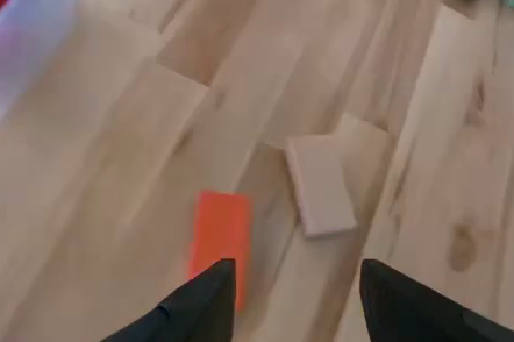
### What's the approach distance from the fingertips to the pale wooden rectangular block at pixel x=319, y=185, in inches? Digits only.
4.8

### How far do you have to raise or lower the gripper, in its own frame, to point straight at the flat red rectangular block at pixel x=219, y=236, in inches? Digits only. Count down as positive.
1.0

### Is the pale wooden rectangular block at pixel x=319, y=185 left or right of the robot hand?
right

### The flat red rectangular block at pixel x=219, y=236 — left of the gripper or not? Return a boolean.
true

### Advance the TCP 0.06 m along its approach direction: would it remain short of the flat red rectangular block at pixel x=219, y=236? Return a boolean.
true

